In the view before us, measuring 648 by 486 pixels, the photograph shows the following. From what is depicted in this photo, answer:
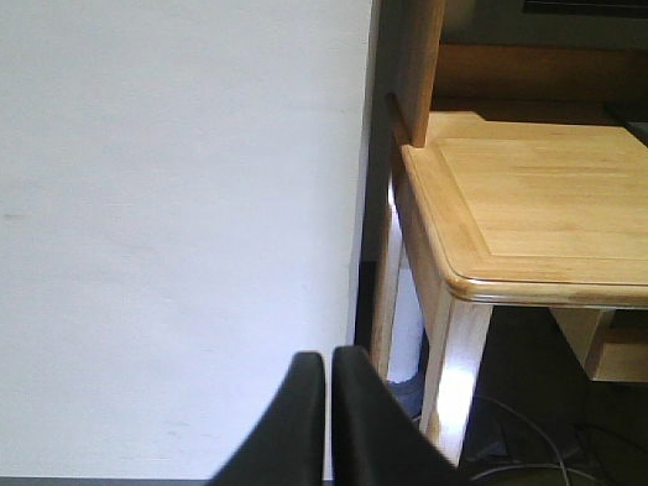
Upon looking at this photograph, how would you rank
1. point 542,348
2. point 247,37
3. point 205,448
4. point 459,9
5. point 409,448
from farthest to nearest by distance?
point 542,348, point 205,448, point 459,9, point 247,37, point 409,448

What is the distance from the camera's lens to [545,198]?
0.657 m

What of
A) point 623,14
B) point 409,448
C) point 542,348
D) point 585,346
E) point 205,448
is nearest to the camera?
point 409,448

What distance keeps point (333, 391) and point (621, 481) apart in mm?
1375

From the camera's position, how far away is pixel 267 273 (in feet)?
2.810

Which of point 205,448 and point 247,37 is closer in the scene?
point 247,37

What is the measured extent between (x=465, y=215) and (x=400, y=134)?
0.769 feet

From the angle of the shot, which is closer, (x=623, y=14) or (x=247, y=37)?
(x=247, y=37)

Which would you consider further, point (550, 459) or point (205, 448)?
point (550, 459)

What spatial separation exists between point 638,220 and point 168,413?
73.3 cm

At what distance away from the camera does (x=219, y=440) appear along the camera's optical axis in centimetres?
101.8

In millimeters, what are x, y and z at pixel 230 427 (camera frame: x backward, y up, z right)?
(-1003, -299, -151)

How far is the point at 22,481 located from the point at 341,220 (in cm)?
72.6

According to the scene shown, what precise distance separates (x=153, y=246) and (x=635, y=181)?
602 mm

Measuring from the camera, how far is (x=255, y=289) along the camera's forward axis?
0.870 meters

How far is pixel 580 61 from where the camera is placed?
0.932 meters

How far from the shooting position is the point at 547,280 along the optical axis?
523 millimetres

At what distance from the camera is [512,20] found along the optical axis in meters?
0.948

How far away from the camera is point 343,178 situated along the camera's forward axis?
2.568 feet

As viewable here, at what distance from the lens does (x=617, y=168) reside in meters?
0.731

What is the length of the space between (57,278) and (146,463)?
1.237 feet

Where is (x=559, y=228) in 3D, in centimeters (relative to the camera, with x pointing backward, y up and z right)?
(-60.3, 1.5, 23.0)

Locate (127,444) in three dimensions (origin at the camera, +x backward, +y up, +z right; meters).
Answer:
(-1.020, -0.332, -0.322)
